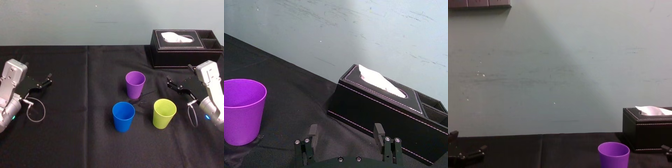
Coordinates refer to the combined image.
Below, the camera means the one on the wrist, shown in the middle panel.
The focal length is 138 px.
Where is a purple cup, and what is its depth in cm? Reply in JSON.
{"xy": [243, 110], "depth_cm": 16.0}
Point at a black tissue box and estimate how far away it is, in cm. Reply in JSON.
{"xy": [381, 115], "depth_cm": 26.9}
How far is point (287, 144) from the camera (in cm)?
22.4
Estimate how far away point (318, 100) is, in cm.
35.0
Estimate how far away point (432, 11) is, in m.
0.503
